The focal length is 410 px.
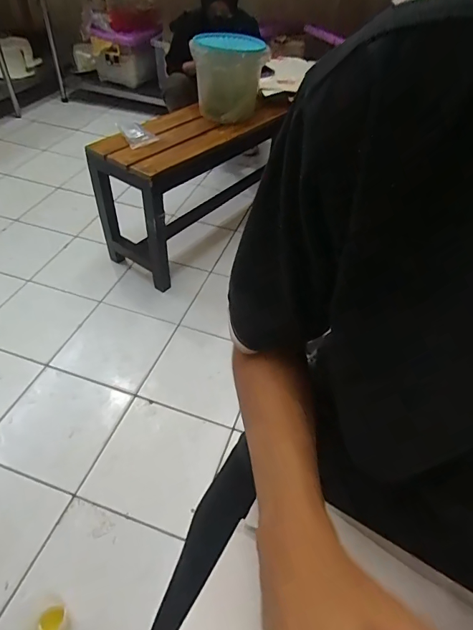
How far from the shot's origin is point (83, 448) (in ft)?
3.599

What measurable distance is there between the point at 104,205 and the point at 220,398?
2.518 ft

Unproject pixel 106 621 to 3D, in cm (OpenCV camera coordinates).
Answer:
(-26.2, 61.8, 81.9)

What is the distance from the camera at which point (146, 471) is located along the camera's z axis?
3.515 ft

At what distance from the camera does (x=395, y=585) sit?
443 mm

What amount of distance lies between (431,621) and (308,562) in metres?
0.316

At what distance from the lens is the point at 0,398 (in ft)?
3.975

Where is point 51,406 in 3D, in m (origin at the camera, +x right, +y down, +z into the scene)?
(-0.538, 0.269, 1.184)

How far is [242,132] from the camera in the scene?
1.412 m

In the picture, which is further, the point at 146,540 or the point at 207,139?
the point at 207,139

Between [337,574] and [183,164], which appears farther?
[183,164]

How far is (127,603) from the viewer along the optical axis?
2.776 ft

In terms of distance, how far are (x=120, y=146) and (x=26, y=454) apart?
95.9 centimetres

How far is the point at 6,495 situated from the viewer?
1.009 meters

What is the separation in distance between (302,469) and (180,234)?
1491mm

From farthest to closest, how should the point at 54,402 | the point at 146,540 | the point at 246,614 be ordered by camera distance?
the point at 54,402 → the point at 146,540 → the point at 246,614

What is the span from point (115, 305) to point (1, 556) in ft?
2.695

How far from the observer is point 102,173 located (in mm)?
1265

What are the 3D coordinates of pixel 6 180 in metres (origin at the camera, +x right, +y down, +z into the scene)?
(-1.221, -0.712, 2.150)

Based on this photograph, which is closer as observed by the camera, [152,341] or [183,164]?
[183,164]

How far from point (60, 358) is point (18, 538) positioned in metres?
0.535

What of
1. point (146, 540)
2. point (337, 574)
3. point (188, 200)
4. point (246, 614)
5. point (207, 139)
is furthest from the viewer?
point (188, 200)

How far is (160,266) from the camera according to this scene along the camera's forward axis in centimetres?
147.8
